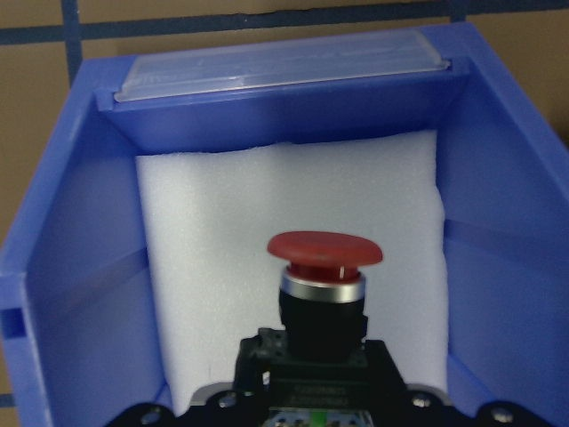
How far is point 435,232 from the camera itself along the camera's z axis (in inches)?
9.45

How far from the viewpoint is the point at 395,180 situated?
0.768 feet

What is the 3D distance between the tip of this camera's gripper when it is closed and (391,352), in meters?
0.098

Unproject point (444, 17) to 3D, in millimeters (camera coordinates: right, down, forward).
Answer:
(98, -122, 254)

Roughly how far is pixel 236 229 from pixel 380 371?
12.6cm

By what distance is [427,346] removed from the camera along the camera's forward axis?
246mm

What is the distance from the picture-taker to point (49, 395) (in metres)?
0.139

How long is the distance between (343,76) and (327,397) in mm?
139

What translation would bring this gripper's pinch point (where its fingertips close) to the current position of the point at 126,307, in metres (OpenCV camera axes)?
(-0.091, -0.012, 0.042)

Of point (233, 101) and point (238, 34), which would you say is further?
point (238, 34)

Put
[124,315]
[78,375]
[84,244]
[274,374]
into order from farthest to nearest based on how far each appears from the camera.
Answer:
[124,315] > [84,244] > [78,375] > [274,374]

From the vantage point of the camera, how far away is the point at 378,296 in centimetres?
23.9

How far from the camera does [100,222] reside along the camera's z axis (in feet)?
0.647

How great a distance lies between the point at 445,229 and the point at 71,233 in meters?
0.195

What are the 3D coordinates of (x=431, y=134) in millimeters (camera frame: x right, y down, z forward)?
(82, -46, 234)

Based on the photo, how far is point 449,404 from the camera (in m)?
0.109

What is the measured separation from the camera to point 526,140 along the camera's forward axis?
0.547 feet

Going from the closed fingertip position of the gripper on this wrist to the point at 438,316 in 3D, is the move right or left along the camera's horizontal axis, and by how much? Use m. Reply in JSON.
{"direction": "right", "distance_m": 0.078}

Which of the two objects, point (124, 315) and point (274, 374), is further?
point (124, 315)

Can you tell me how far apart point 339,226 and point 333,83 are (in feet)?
0.263

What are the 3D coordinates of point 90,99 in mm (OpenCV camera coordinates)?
(-93, -55, 196)

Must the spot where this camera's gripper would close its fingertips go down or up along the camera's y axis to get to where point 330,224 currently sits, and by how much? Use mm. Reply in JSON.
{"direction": "up", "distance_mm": 52}

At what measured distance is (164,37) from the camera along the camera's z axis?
0.827 ft

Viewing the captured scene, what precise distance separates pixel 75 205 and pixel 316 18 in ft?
0.575

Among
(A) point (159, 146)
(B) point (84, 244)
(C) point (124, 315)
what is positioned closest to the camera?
(B) point (84, 244)

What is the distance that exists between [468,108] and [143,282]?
187mm

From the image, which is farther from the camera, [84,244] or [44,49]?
[44,49]
